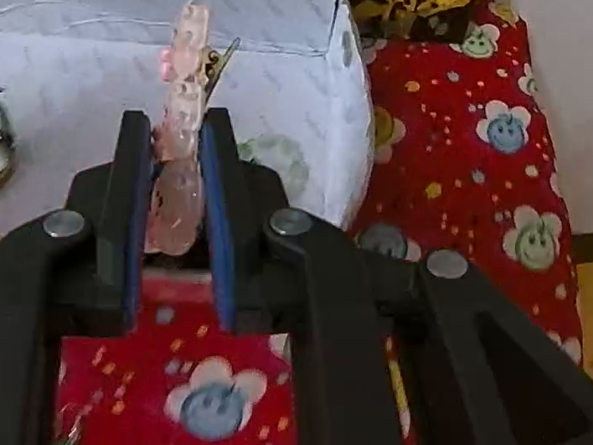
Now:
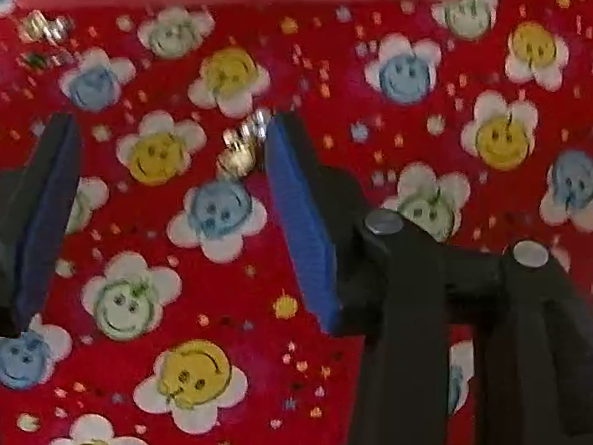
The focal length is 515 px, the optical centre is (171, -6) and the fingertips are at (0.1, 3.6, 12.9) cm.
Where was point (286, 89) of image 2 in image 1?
[79, 394]
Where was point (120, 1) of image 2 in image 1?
out of view
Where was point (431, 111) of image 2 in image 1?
out of view
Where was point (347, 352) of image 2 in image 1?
out of view
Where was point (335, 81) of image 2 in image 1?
[132, 399]
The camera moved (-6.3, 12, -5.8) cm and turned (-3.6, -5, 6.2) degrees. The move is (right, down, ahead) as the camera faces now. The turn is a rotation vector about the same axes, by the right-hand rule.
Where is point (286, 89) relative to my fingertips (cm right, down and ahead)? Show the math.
In image 1: (79, 394)
Lens distortion: too large to triangulate
Depth ≈ 24.3 cm
Right of the camera ≈ 5.6 cm
Down from the camera ≈ 4.6 cm
Offset = (right, down, depth) - fingertips = (5.6, 4.6, 24.3) - (0.1, 3.6, 12.9) = (5.5, 1.0, 11.4) cm
Between the fingers? no
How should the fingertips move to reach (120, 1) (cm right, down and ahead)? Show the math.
In image 1: out of view, so can't triangulate
Depth ≈ 30.5 cm
Right of the camera = (x - centre x) × depth / focal length = (120 - 171) × 30.5 / 515 = -3.0 cm
Down from the camera = (y - centre y) × depth / focal length = (1 - (-6)) × 30.5 / 515 = 0.4 cm
Offset = (right, down, depth) - fingertips = (-3.0, 0.4, 30.5) - (0.1, 3.6, 12.9) = (-3.1, -3.2, 17.6) cm
Between the fingers? no
